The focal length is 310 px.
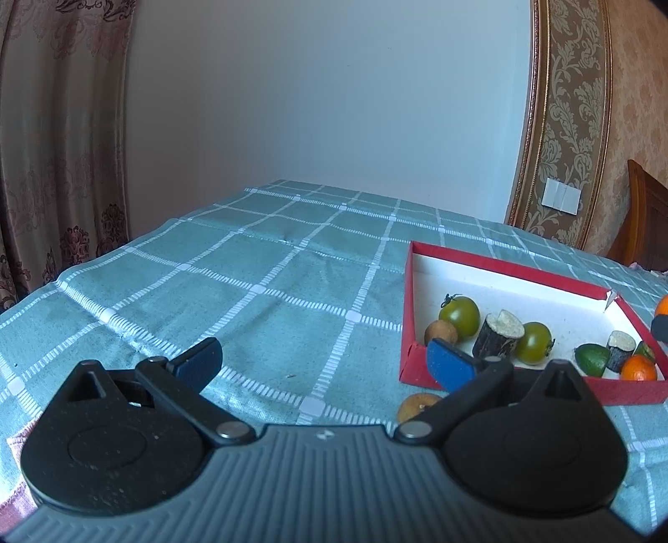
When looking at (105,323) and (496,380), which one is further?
(105,323)

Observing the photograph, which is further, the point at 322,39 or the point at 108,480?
the point at 322,39

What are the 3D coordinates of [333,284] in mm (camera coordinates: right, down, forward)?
(9, 19, 304)

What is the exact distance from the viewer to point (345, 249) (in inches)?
14.98

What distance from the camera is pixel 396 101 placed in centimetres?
75.6

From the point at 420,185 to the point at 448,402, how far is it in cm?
85.3

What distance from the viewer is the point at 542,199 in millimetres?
776

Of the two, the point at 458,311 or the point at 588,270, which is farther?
the point at 588,270

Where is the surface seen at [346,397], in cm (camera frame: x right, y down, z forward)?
(1.3, 8.1, 17.9)

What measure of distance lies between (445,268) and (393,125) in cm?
59.8

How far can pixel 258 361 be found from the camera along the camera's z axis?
0.651 feet

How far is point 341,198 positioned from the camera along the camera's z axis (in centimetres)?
62.3

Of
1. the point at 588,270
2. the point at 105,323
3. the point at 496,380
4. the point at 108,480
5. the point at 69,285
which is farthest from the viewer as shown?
the point at 588,270

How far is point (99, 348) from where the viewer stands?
17.5 centimetres

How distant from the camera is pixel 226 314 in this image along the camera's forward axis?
237mm

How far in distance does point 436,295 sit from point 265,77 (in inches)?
30.01

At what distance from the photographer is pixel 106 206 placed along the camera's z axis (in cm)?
82.6

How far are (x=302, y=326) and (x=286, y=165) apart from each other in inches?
27.50

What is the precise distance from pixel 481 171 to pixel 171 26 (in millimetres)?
1044

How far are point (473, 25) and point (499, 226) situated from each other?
23.96 inches

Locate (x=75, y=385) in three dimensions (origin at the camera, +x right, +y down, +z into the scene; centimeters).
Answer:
(-7.6, 3.7, 6.6)

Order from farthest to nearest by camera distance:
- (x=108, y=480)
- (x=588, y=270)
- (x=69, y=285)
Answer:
(x=588, y=270) > (x=69, y=285) > (x=108, y=480)

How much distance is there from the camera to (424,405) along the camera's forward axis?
14.6 cm
